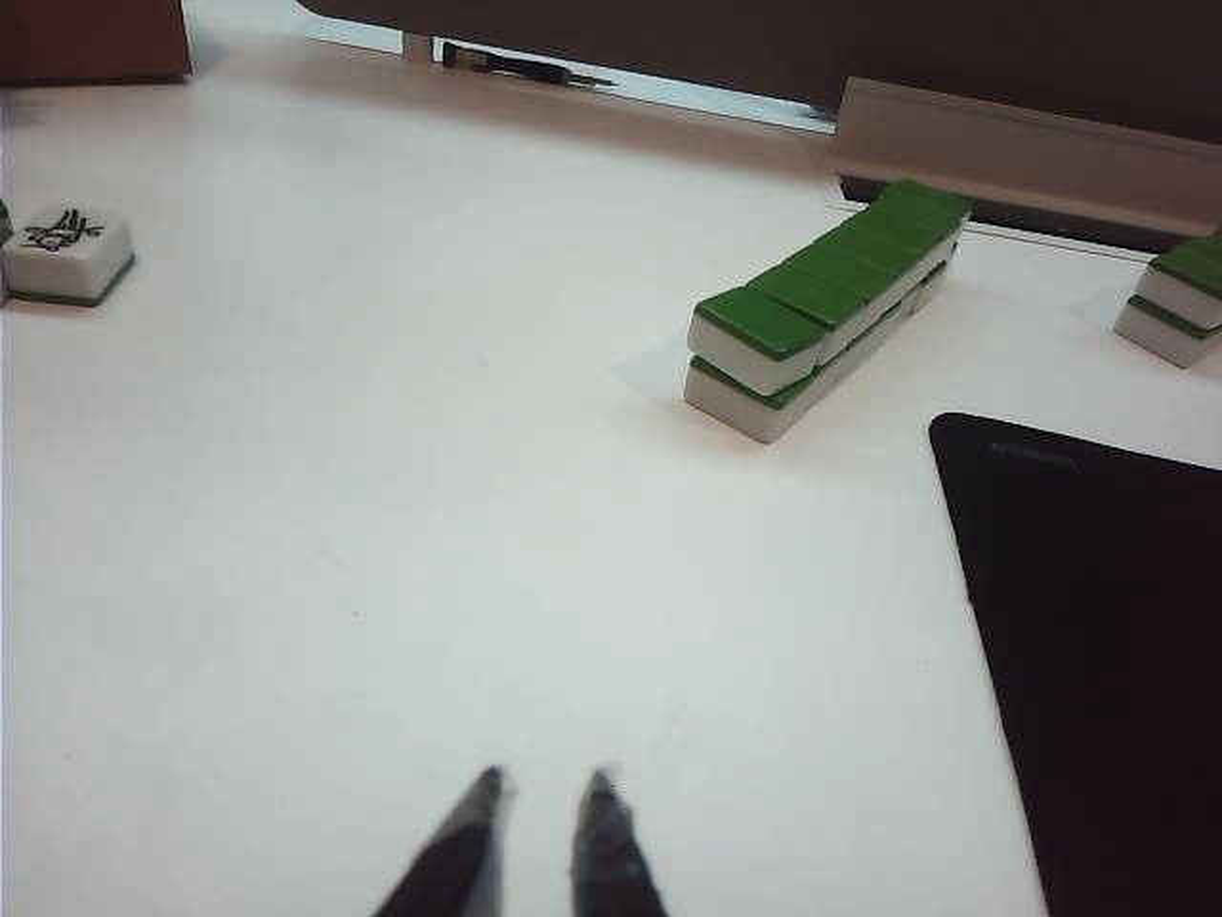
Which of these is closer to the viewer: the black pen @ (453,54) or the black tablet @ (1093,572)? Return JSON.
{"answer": "black tablet"}

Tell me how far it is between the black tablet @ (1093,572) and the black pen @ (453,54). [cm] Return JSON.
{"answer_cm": 58.5}

